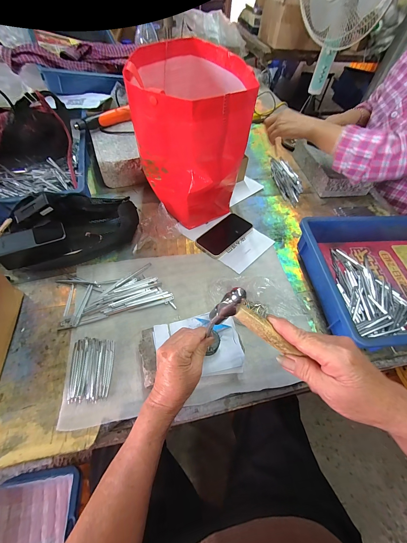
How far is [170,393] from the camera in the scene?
0.294 m

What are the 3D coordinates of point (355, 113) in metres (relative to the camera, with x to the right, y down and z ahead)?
(0.478, -0.498, 0.749)

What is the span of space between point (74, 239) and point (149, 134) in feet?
0.910

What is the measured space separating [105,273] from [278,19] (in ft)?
4.495

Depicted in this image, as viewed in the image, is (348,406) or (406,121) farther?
(406,121)

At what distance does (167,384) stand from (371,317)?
1.301 feet

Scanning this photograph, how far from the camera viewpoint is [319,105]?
206.9 centimetres

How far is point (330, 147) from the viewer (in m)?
0.564

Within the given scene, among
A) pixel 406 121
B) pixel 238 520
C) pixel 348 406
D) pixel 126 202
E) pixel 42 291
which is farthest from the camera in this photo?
pixel 406 121

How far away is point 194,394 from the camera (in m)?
0.371

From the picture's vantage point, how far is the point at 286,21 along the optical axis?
103.3 centimetres

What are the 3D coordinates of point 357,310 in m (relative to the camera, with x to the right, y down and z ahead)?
(0.297, 0.076, 0.460)

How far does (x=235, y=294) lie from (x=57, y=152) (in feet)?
2.143

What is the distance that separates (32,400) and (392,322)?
24.58 inches

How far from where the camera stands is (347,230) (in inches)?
23.08

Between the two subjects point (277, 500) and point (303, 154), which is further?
point (303, 154)

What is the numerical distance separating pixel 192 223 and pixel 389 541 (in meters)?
1.014

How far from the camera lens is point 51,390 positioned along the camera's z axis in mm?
376

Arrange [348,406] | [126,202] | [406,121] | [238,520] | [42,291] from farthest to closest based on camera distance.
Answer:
1. [406,121]
2. [126,202]
3. [42,291]
4. [238,520]
5. [348,406]

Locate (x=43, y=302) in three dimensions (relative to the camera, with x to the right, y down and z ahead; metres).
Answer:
(-0.310, 0.061, 0.461)

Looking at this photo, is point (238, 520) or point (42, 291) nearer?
point (238, 520)

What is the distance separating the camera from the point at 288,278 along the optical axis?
524 millimetres

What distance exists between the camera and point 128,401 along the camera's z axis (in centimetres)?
36.5
